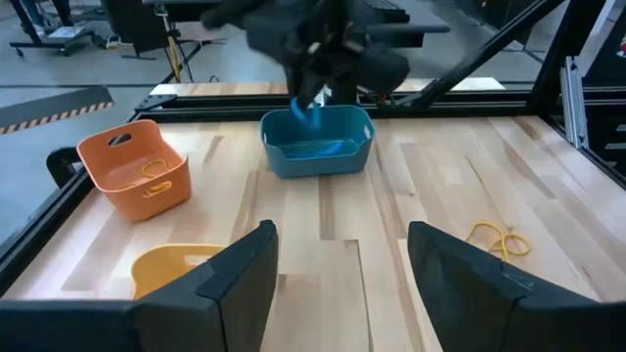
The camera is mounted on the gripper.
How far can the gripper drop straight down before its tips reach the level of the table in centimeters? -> 19.8
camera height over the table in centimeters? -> 28.2
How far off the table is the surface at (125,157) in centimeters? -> 1.8
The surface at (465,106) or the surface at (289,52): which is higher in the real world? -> surface at (289,52)
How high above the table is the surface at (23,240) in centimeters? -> 1.6
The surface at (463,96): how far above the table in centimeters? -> 1.8
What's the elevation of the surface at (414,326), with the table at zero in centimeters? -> 0.0
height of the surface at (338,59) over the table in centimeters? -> 18.3
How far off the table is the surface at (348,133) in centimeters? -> 2.0
